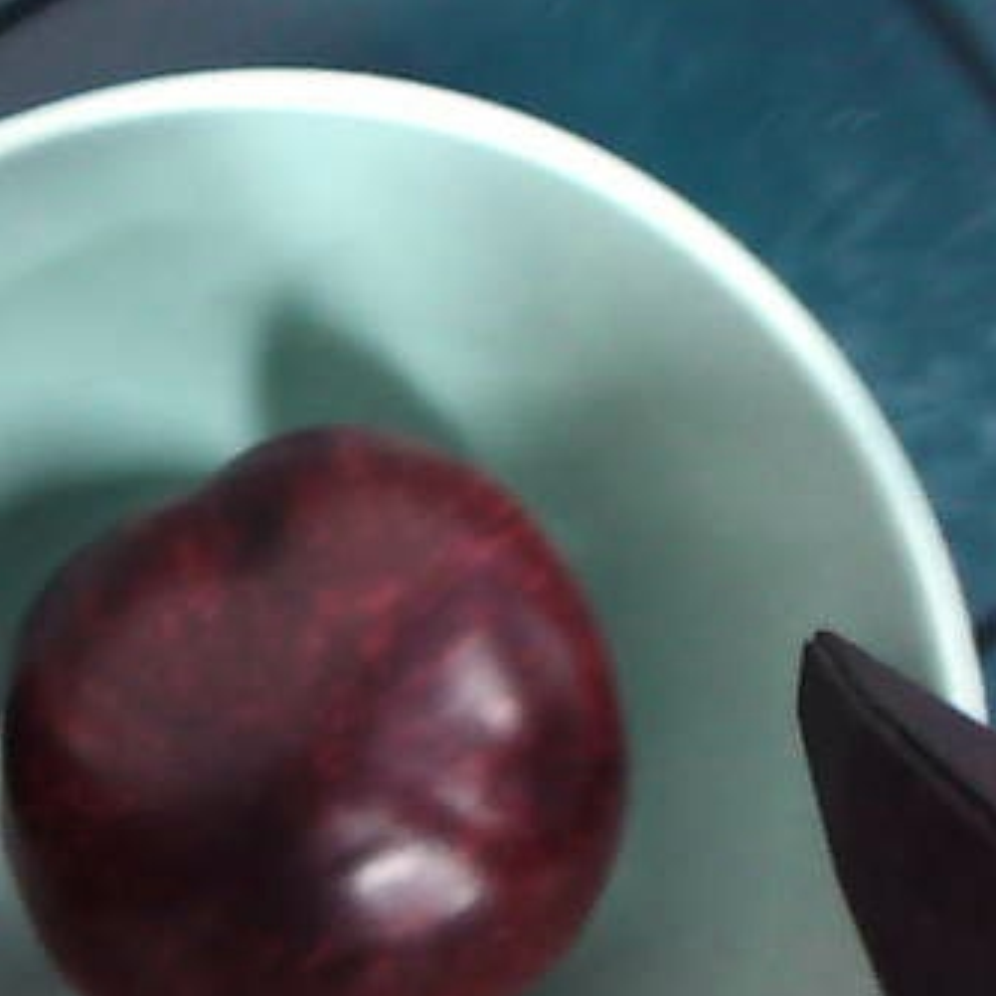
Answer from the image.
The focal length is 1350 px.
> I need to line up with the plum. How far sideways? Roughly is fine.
8 mm to the left
